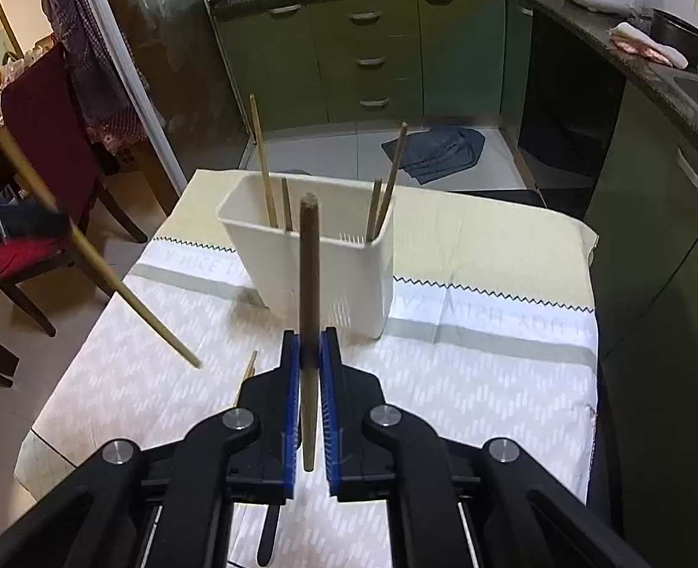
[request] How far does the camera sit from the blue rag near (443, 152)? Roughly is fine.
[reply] That's 170 centimetres.
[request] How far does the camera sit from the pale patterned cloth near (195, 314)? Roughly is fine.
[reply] That's 44 centimetres.
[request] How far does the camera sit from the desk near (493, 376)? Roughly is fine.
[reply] That's 36 centimetres.
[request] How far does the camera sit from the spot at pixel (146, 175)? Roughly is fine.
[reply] That's 139 centimetres.
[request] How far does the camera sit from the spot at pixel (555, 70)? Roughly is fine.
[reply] That's 100 centimetres.
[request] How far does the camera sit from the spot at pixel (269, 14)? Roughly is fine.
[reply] That's 130 centimetres.
